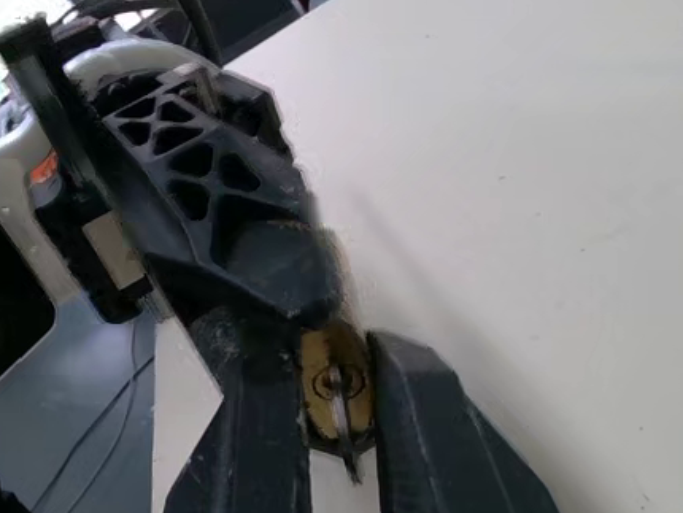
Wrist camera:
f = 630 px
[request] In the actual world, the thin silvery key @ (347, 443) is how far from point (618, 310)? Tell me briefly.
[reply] 16.6 cm
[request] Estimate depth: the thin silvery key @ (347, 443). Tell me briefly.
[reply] About 8.8 cm from the camera.
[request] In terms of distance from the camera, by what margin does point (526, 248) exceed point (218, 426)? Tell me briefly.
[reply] Estimated 19.7 cm.
